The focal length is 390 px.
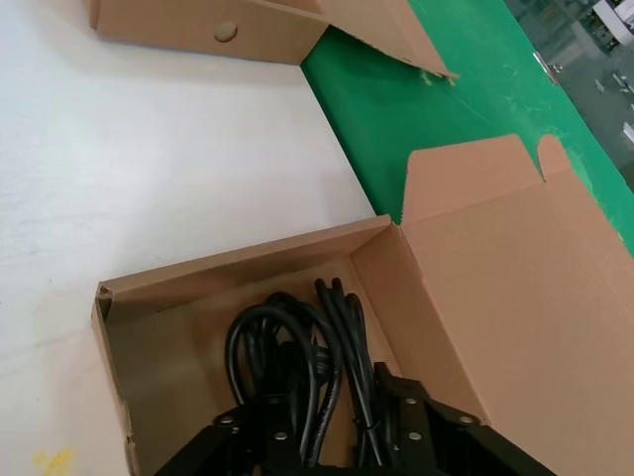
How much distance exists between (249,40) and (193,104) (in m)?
0.080

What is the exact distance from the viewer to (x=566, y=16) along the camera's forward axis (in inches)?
161.43

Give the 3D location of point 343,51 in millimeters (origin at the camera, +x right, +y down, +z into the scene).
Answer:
(24, -188, 384)

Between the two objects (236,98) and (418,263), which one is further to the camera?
(236,98)

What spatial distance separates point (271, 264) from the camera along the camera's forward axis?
0.710 ft

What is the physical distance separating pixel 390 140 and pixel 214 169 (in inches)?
6.85

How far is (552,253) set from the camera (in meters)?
0.302

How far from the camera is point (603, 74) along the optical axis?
12.031 ft

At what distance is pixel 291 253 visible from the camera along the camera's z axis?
211 mm

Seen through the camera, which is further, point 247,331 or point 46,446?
point 247,331

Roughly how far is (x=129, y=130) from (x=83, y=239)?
0.082 m

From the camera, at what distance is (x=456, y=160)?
0.947ft

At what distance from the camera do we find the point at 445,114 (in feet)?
1.432

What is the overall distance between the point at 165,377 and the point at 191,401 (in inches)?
0.70

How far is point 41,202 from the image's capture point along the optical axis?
0.201 metres

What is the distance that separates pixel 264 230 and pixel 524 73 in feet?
1.905

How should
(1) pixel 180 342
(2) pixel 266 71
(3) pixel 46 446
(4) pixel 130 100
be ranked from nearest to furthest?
(3) pixel 46 446 → (1) pixel 180 342 → (4) pixel 130 100 → (2) pixel 266 71

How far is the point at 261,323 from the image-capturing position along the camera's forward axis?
8.18 inches

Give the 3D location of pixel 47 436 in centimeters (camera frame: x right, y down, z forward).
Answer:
(-11.5, 8.3, 16.2)

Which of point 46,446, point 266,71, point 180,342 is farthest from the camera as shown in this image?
point 266,71

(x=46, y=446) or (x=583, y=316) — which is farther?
(x=583, y=316)

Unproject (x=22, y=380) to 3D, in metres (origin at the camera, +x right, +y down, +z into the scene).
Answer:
(-0.128, 0.061, 0.166)

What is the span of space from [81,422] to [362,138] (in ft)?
0.934
